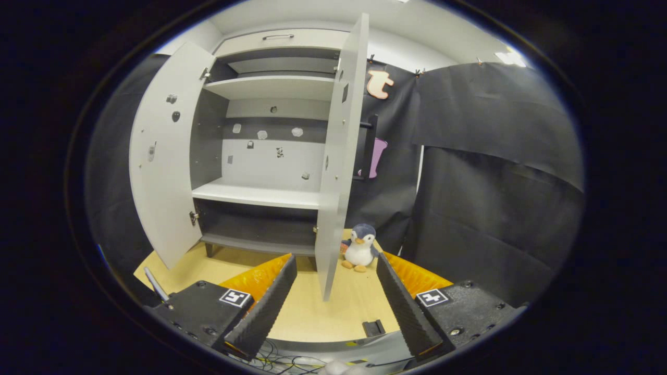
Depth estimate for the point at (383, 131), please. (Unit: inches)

37.0 inches.

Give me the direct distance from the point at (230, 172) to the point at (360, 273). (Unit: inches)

30.3 inches.

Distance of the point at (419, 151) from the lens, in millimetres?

996 millimetres.

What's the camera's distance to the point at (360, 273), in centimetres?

63.3 centimetres.

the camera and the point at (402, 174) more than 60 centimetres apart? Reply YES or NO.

YES.

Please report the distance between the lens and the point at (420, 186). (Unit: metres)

0.983 metres.

